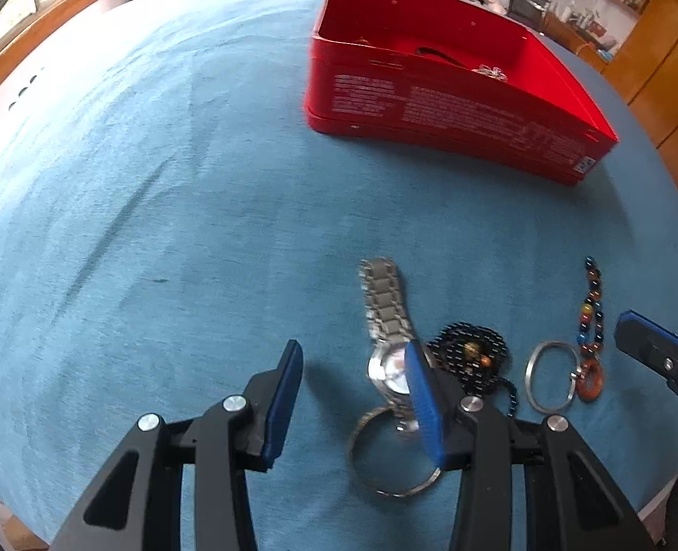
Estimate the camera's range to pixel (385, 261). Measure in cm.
The camera is separated from pixel (385, 261) by 15.2 centimeters.
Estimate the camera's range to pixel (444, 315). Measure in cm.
The camera is separated from pixel (444, 315) by 14.7 centimeters.
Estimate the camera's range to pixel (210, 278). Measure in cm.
The camera is separated from pixel (210, 278) by 14.1 centimeters.
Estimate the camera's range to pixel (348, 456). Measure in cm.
The camera is separated from pixel (348, 456) by 11.9 centimeters.
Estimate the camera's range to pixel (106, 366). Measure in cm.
The camera is separated from pixel (106, 366) by 11.7 centimeters.
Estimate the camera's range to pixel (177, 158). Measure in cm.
The camera is separated from pixel (177, 158) by 16.3 centimeters.
